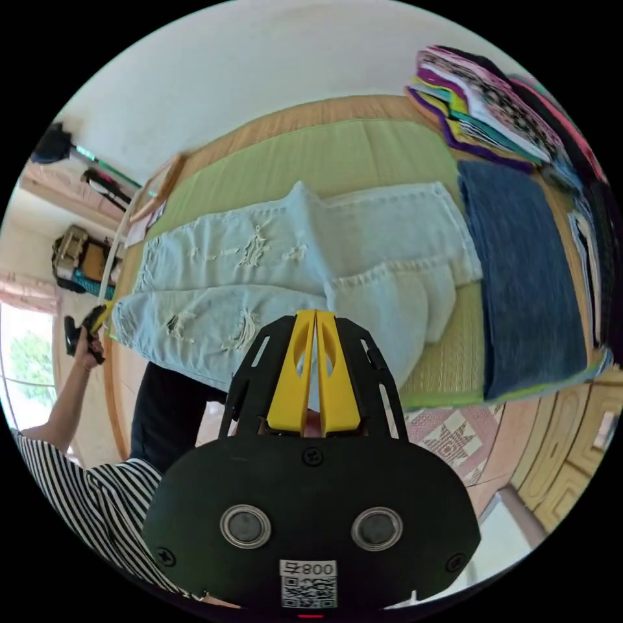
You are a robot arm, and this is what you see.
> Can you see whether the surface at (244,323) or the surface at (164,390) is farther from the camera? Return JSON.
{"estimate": "surface at (164,390)"}
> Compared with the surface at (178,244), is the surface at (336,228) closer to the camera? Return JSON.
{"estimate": true}
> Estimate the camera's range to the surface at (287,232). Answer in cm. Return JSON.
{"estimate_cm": 31.6}
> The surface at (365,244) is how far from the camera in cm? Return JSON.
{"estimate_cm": 27.0}
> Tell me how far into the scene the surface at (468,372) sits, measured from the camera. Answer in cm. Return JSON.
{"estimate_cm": 19.9}
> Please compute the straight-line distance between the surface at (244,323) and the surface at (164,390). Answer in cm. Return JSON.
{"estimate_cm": 34.9}
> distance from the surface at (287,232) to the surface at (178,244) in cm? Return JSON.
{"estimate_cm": 36.9}
